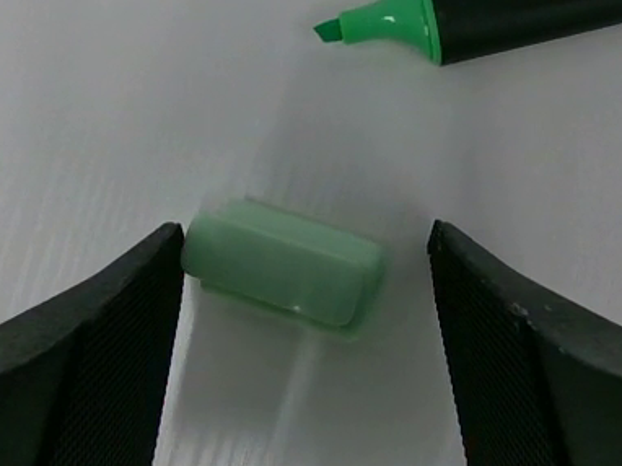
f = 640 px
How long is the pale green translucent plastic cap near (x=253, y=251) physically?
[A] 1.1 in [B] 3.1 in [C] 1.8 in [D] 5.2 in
[C]
